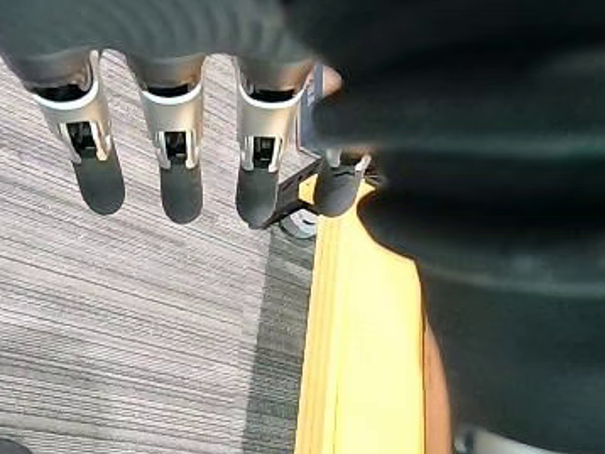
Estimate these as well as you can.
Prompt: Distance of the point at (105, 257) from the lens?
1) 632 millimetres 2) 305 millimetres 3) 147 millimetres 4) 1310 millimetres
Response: 1) 632 millimetres

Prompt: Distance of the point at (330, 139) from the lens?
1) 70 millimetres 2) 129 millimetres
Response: 1) 70 millimetres

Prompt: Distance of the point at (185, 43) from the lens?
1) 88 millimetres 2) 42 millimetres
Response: 1) 88 millimetres

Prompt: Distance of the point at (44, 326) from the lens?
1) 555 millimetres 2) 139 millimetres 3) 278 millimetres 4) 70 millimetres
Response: 1) 555 millimetres

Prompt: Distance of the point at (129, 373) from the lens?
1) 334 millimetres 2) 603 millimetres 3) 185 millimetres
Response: 2) 603 millimetres

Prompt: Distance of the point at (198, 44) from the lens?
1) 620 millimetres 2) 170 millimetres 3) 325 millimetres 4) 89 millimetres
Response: 4) 89 millimetres

